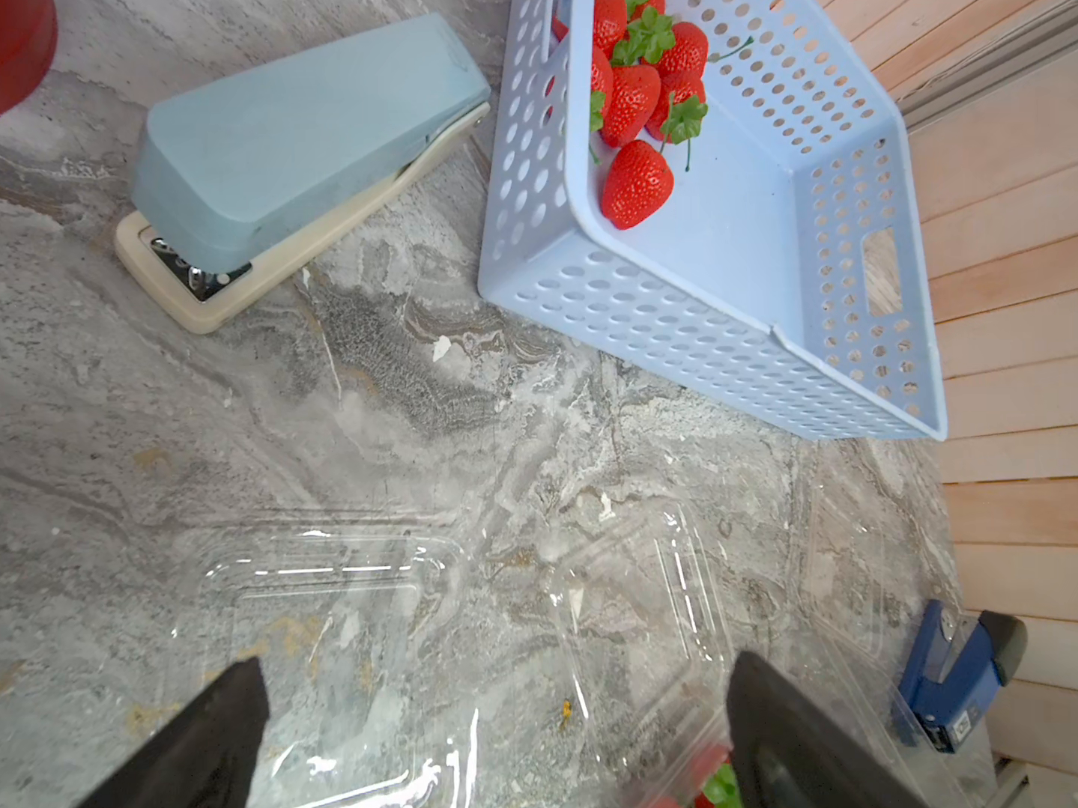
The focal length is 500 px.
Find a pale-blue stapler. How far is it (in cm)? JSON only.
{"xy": [275, 154], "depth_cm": 13.3}
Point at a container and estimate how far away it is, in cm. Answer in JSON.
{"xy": [739, 320], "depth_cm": 21.5}
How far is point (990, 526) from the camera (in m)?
0.574
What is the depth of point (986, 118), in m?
0.600
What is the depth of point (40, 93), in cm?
15.9
